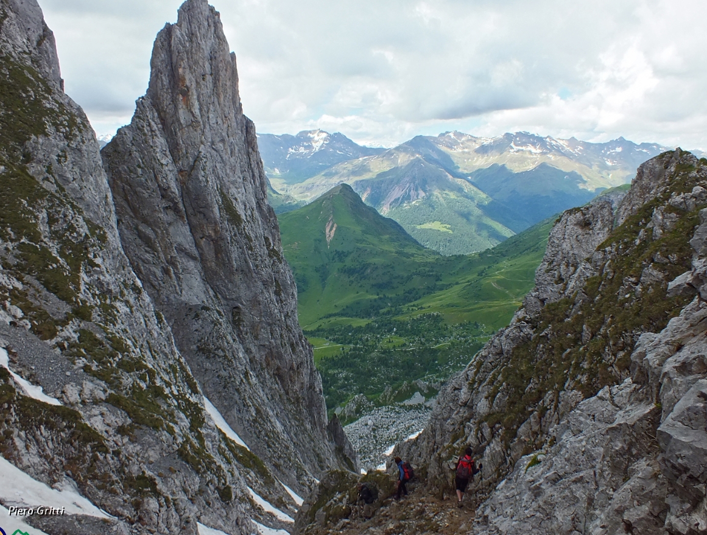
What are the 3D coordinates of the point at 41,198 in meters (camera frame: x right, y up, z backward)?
(-31.25, 6.92, -41.23)

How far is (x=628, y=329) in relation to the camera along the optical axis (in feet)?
86.1

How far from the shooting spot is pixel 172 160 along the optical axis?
224ft

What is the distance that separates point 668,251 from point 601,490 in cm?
2331

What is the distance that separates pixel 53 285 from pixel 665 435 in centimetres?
4327

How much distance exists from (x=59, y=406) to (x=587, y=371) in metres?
36.1

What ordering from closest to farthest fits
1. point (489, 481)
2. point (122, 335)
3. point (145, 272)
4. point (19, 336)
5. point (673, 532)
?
point (673, 532) < point (489, 481) < point (19, 336) < point (122, 335) < point (145, 272)

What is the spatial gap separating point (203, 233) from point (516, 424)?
5813 centimetres

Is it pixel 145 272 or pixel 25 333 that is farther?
pixel 145 272

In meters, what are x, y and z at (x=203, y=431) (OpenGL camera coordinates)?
(-16.56, -18.17, -45.31)

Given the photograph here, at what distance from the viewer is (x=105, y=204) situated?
51001 millimetres

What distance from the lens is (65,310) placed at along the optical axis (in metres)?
36.1

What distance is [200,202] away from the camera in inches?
2745

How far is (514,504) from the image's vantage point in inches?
727

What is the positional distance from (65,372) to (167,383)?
43.2 feet

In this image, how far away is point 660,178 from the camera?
142ft

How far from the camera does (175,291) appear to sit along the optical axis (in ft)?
201

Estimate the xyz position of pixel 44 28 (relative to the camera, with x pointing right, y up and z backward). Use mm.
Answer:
(-42189, 32555, -56671)

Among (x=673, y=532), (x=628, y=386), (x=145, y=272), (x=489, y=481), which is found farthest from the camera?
(x=145, y=272)

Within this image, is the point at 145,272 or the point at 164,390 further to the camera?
the point at 145,272

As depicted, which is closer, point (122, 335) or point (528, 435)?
point (528, 435)

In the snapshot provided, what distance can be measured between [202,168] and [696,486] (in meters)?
72.6

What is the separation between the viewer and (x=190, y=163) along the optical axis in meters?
69.9
